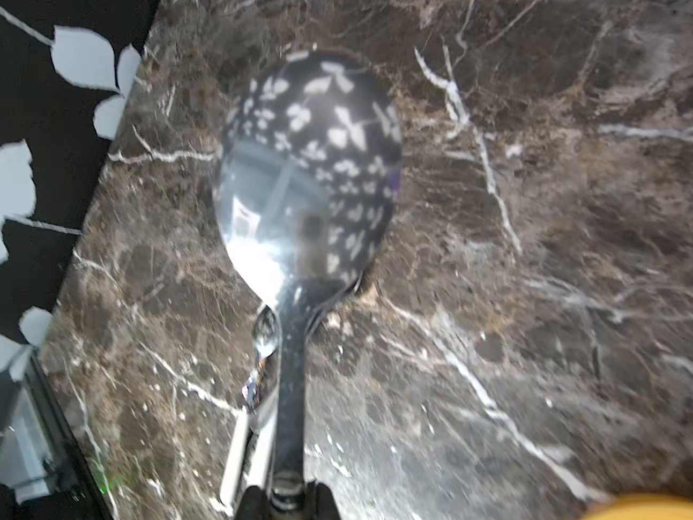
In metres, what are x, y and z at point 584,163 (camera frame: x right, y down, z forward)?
(0.132, -0.050, 0.240)

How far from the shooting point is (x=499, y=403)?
22.8 cm

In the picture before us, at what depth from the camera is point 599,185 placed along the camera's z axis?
0.234 meters

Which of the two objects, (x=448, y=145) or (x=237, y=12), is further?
(x=237, y=12)

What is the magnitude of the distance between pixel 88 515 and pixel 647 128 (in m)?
0.607

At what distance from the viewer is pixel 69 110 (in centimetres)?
50.3

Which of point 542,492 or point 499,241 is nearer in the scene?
point 542,492

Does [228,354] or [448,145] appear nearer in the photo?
[448,145]

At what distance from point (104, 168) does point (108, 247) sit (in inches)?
5.40

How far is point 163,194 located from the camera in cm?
44.1

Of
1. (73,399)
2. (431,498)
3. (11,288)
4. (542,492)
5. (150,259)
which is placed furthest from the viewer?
(11,288)

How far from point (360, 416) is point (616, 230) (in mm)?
183

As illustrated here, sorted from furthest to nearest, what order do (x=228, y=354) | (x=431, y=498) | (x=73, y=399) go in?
(x=73, y=399) > (x=228, y=354) > (x=431, y=498)

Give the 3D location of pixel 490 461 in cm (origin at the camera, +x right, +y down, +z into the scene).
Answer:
(8.3, 11.2, 22.3)

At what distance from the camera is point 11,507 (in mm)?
318

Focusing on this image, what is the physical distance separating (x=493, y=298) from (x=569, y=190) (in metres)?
0.070

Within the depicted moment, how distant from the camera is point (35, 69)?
1.497ft

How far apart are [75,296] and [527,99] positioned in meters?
0.611

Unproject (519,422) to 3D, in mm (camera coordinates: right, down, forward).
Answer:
(97, 88, 222)

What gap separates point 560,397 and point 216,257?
30.5 cm

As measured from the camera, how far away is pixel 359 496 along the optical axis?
0.251 metres

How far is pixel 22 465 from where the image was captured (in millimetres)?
493

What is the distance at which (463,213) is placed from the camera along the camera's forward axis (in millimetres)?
263
